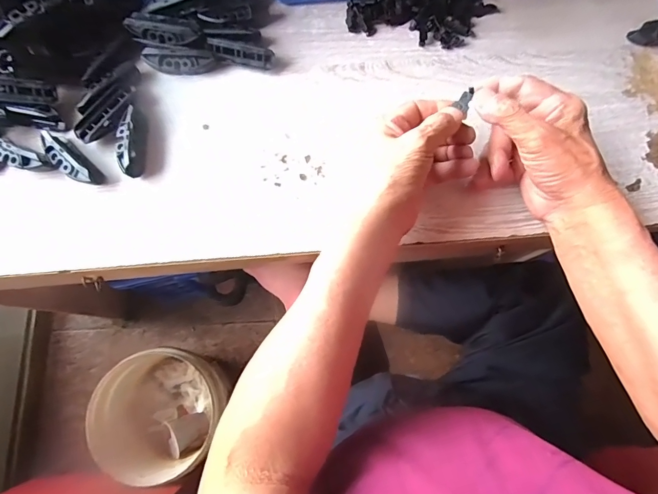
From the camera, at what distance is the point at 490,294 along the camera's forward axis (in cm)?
53.9

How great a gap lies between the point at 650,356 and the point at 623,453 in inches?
10.23

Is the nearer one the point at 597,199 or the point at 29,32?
the point at 597,199

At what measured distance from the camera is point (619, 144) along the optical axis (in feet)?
1.30

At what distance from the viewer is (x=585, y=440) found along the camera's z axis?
1.541 feet

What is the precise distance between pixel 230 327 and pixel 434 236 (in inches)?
33.21

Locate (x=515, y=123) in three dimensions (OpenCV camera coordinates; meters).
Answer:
(0.145, -0.096, 0.302)

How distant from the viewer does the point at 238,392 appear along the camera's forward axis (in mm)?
307

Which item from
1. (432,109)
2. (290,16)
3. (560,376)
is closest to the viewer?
(432,109)

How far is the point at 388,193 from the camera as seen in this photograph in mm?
294

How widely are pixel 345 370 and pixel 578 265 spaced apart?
0.677ft

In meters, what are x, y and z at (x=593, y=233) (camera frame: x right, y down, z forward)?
(0.201, -0.010, 0.295)

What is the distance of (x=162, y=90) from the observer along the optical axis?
0.40 m

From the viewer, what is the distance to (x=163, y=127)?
0.39 meters

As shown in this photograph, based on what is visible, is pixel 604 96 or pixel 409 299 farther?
pixel 409 299

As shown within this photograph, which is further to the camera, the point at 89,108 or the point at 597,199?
the point at 89,108

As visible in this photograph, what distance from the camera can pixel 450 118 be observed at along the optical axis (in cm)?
31.2

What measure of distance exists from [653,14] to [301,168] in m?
0.43

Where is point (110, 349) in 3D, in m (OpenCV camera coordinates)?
(-0.597, 0.280, 1.063)

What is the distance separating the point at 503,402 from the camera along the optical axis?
50.1cm

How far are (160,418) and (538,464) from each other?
887 millimetres

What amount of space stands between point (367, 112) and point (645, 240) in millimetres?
262

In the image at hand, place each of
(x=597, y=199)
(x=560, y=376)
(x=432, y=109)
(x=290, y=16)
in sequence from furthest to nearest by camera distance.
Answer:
(x=560, y=376) → (x=290, y=16) → (x=432, y=109) → (x=597, y=199)
